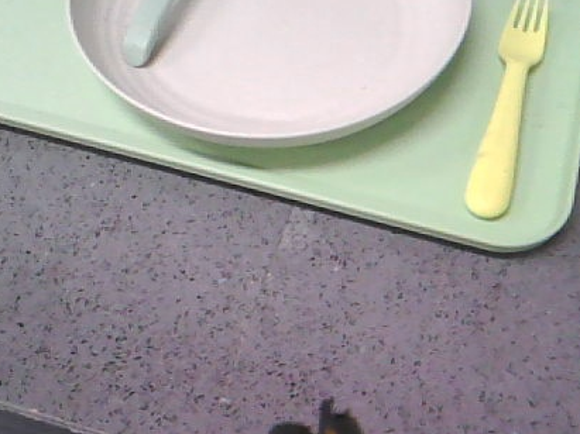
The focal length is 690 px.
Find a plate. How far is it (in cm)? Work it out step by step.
Pixel: (284, 54)
Opposite edges: (83, 54), (453, 54)
Span in the image = 453 - 83 = 370 px
Physical span ~ 19.3 cm
Depth = focal length * physical span / span in the image = 690 * 19.3 / 370 = 36.0 cm
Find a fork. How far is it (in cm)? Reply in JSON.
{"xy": [522, 44], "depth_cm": 39.9}
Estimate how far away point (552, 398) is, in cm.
30.3
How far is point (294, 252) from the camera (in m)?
0.34
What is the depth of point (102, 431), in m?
0.30
